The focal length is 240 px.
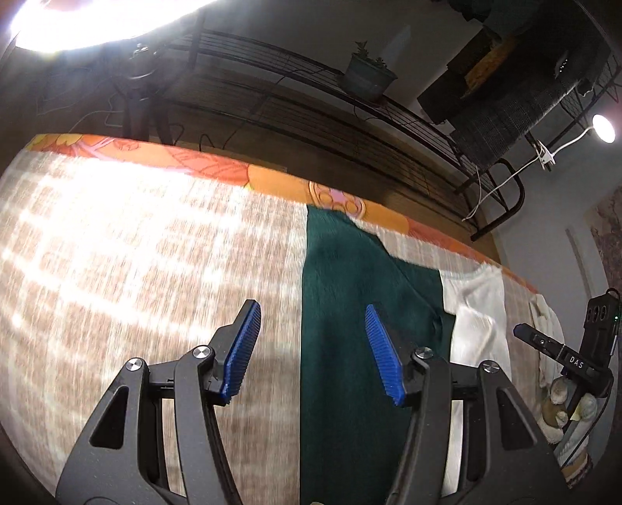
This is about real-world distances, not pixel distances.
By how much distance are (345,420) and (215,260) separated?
5.04 inches

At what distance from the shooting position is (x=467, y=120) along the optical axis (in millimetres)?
545

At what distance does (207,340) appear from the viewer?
0.121m

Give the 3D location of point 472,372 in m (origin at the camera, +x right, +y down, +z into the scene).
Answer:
(0.059, 0.044, 0.065)

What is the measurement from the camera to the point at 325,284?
0.157 meters

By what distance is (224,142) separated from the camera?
0.706 m

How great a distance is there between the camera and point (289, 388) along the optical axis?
121mm

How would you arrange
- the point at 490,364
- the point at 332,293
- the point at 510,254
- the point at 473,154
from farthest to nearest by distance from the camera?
the point at 510,254 > the point at 473,154 > the point at 332,293 > the point at 490,364

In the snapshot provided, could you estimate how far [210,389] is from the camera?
0.061 metres

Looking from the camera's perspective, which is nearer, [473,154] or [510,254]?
[473,154]

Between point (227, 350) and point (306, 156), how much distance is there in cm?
88.3

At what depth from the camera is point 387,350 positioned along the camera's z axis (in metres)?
0.083

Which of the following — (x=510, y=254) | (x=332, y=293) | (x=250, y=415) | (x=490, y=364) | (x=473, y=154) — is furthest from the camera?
(x=510, y=254)

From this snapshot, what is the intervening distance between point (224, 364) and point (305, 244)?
0.357ft

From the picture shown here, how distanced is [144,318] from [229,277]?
0.060 m

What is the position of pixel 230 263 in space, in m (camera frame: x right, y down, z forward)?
(-0.049, 0.007, 0.141)

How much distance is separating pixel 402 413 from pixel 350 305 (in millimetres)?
91

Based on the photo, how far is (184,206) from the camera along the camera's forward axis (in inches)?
5.70

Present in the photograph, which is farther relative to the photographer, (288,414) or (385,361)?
(288,414)

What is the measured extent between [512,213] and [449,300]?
3.278 feet

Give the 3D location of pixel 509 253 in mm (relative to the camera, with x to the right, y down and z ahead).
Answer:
(1168, 8, 1051)

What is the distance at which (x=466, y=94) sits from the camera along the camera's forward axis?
0.517m
